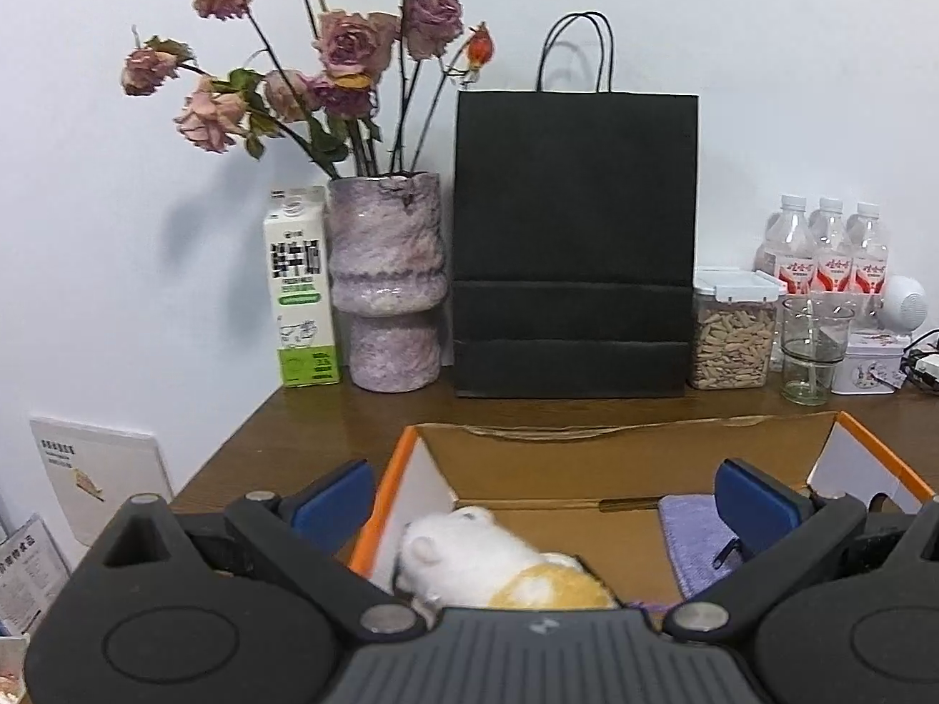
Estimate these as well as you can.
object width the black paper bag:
9.9 inches
